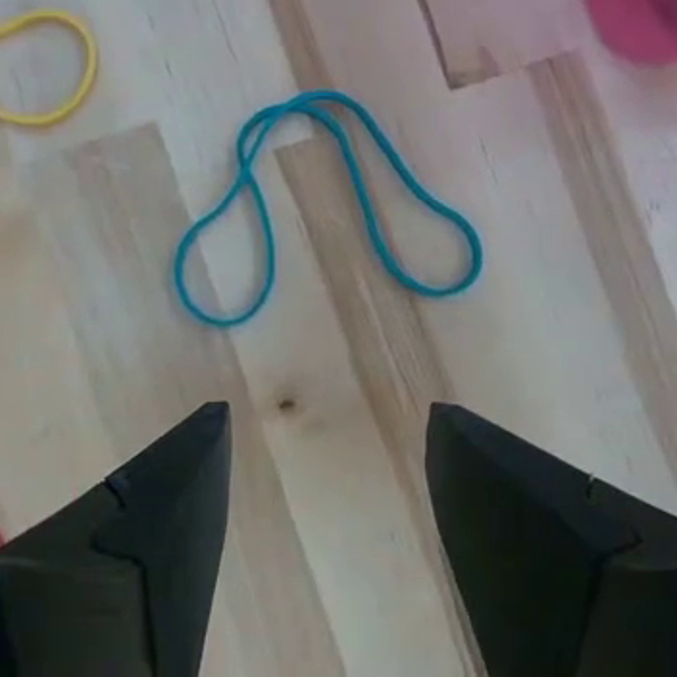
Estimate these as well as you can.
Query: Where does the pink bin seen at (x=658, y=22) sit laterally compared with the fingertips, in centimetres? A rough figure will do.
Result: It comes to 11 centimetres to the right.
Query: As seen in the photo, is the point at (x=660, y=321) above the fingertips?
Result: Yes.
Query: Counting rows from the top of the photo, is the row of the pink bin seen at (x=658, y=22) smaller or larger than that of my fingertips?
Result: The row number is smaller for the pink bin seen at (x=658, y=22).
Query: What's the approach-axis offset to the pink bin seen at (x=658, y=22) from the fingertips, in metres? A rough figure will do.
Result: 0.12 metres.
